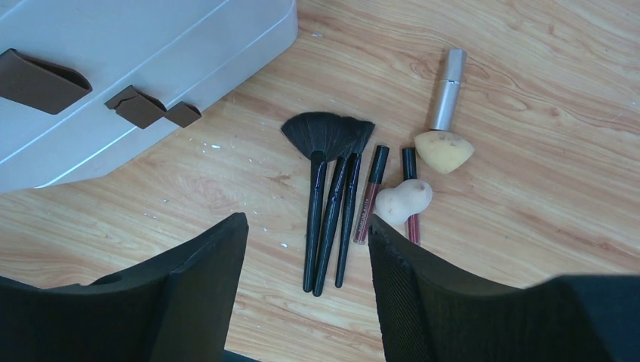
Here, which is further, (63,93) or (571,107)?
(571,107)

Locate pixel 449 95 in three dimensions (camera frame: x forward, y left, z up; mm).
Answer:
(315, -129, 82)

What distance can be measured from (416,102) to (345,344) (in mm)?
275

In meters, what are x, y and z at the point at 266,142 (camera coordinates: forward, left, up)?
(0.334, 0.052, 0.038)

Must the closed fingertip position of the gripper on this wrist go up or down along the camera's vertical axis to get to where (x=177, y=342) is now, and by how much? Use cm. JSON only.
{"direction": "down", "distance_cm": 2.0}

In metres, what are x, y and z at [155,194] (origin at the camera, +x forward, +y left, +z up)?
(0.338, 0.169, -0.017)

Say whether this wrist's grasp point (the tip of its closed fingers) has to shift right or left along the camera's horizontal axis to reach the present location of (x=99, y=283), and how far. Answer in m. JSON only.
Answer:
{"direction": "left", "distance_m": 0.042}

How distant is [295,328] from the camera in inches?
14.11

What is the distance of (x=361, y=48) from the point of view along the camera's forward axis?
32.5 cm

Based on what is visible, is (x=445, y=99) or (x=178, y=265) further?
(x=445, y=99)

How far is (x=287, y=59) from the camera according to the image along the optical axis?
0.324m

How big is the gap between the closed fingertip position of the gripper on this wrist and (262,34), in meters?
0.167

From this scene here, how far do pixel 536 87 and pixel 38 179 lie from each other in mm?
451

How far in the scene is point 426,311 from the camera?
2.61 inches

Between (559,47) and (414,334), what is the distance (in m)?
0.380

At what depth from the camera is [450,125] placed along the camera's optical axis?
32.3cm

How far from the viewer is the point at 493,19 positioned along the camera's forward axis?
0.324 meters

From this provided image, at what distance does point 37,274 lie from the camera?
34.5cm

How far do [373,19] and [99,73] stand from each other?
25.4cm

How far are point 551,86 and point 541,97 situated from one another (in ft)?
0.049

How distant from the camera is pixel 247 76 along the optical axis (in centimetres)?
31.6

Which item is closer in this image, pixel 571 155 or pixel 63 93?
pixel 63 93

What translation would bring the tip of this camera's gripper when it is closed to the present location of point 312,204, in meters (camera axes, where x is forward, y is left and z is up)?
(0.186, -0.001, -0.007)

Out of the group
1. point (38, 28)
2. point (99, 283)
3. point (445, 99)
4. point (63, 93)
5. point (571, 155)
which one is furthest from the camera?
point (571, 155)

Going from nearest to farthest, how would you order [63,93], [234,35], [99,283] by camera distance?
[99,283] < [63,93] < [234,35]

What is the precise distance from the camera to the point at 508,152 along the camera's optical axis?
0.340 m

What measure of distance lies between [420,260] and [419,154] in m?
0.251
